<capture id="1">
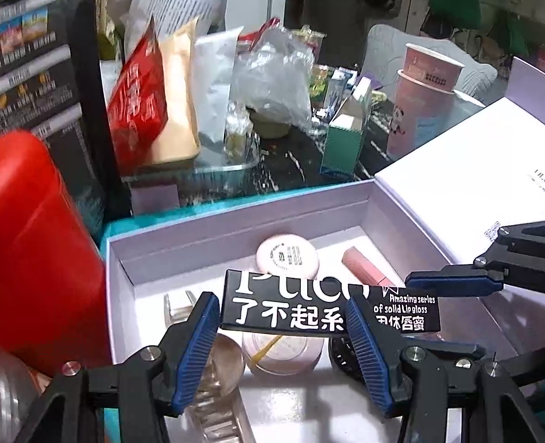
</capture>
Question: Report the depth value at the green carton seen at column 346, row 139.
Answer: 31.2 centimetres

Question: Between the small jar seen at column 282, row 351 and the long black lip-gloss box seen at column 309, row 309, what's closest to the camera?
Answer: The long black lip-gloss box

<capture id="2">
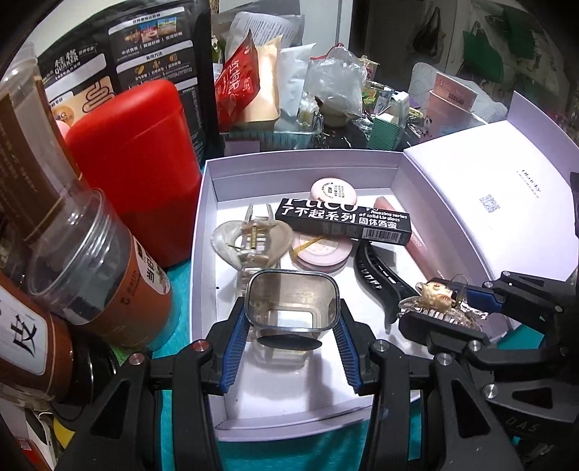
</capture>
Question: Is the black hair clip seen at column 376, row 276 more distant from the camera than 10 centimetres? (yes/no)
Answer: Yes

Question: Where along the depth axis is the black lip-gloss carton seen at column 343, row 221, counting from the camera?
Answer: 17.7 centimetres

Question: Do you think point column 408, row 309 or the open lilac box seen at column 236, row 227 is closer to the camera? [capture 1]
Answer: Point column 408, row 309

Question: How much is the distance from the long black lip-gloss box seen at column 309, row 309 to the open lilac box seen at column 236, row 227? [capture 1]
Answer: 10.5 centimetres

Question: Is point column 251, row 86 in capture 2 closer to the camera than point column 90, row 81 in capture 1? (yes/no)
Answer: No

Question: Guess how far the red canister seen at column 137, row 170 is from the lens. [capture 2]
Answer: 11.5 centimetres

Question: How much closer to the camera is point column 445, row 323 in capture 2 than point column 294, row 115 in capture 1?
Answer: 20.1 centimetres

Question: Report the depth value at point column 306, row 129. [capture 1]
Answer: 44.0 centimetres

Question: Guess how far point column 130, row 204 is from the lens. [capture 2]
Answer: 12.5 centimetres

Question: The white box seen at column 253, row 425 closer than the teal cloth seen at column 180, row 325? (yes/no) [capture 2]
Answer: Yes

